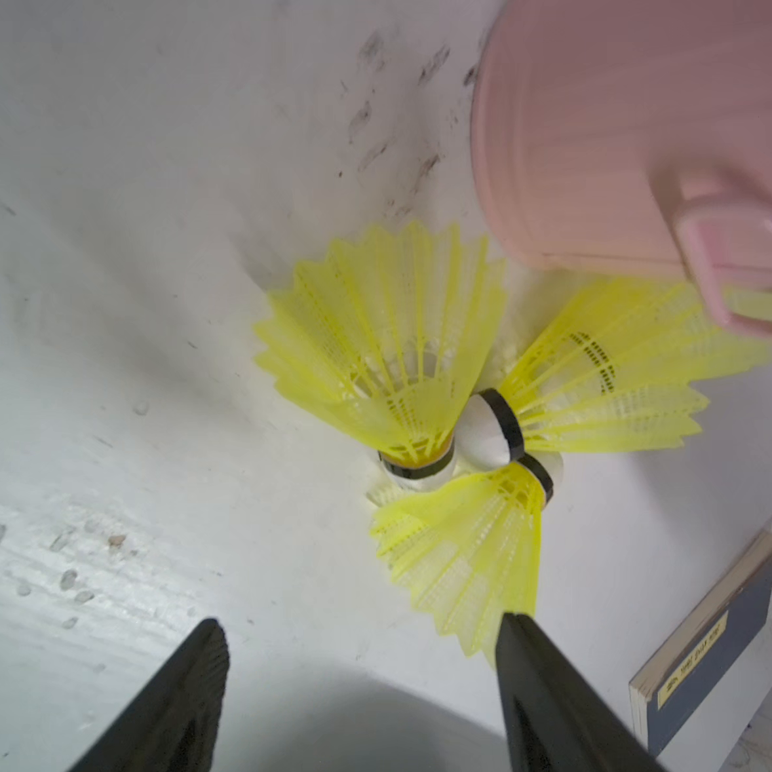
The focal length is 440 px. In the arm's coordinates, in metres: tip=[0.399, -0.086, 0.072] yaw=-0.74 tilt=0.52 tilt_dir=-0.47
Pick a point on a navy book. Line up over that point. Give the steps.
Navy book: pixel (713, 647)
Where the gripper would land: (280, 494)
Gap right in the picture: about 0.358 m
Gap up in the picture: about -0.243 m
Picture right, in the arm's axes = (cos(yaw), sin(yaw)) = (cos(-0.74), sin(-0.74)) = (0.738, -0.674)
Picture up, in the arm's axes = (-sin(yaw), cos(yaw)) = (0.674, 0.738)
Move = gap right * picture right + gap up * picture up = 0.358 * (0.738, -0.674) + (-0.243) * (0.674, 0.738) = (0.100, -0.421) m
Goal = tip + move = (0.399, -0.086) + (0.100, -0.421) = (0.499, -0.507) m
Length of the move = sqrt(0.100^2 + (-0.421)^2) = 0.433 m
Lined up before the move (within 0.02 m)? 0.433 >= 0.02, so no
